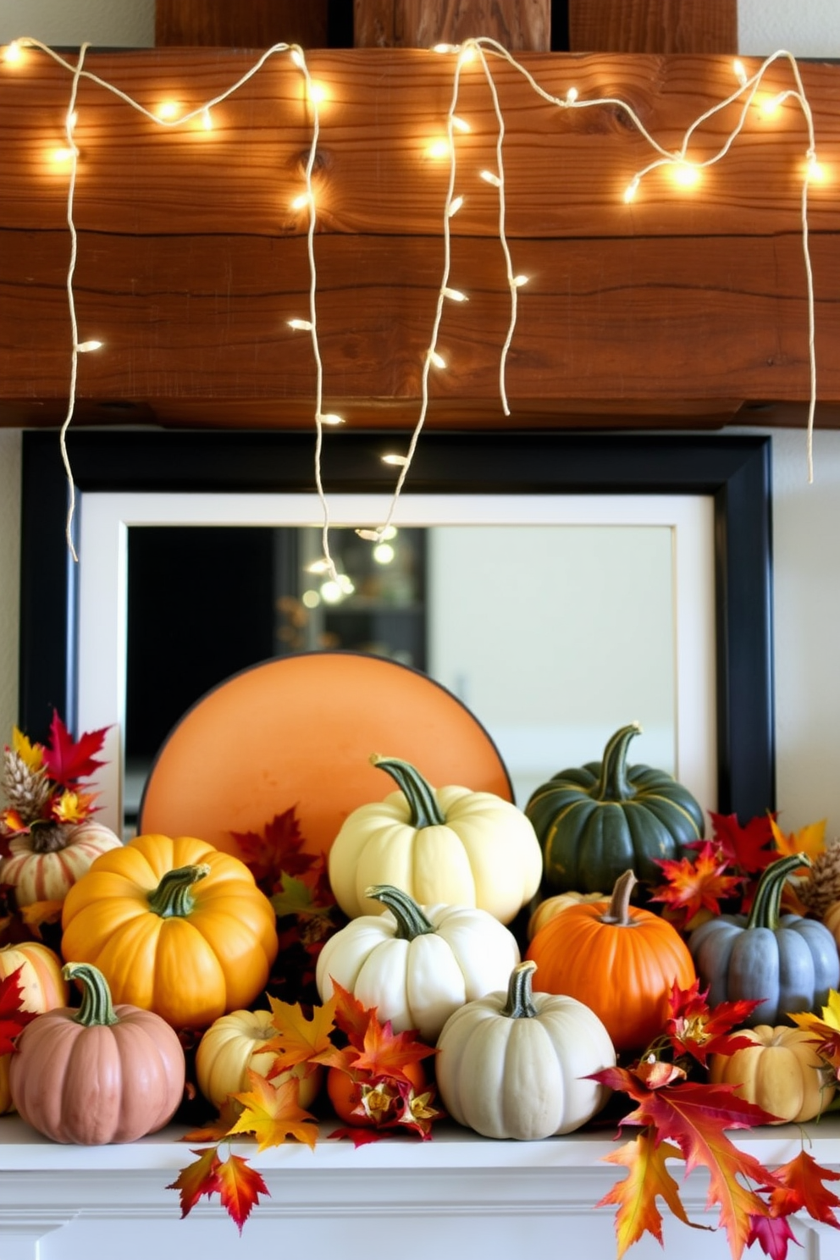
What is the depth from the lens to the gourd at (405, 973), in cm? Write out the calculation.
Opposite edges: (346, 924), (504, 990)
Actual size across the line of sight ~ 13.7 cm
Apparent size = sqrt((504 - 346)**2 + (990 - 924)**2) = 171 px
Focal length ~ 1040 px
Distance = focal length * actual size / apparent size = 1040 * 13.7 / 171 = 83.3 cm
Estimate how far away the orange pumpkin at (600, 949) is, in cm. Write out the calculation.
Opposite edges: (566, 907), (659, 1034)
Actual size across the line of sight ~ 12.8 cm
Apparent size = sqrt((659 - 566)**2 + (1034 - 907)**2) = 157 px
Distance = focal length * actual size / apparent size = 1040 * 12.8 / 157 = 84.8 cm
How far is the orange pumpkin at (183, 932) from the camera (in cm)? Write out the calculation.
Opposite edges: (61, 936), (277, 936)
Actual size across the line of sight ~ 18.2 cm
Apparent size = 277 - 61 = 216 px
Distance = focal length * actual size / apparent size = 1040 * 18.2 / 216 = 87.6 cm
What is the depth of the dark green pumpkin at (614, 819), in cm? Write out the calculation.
Opposite edges: (546, 889), (687, 789)
Actual size across the line of sight ~ 16.8 cm
Apparent size = sqrt((687 - 546)**2 + (889 - 789)**2) = 173 px
Distance = focal length * actual size / apparent size = 1040 * 16.8 / 173 = 101.0 cm
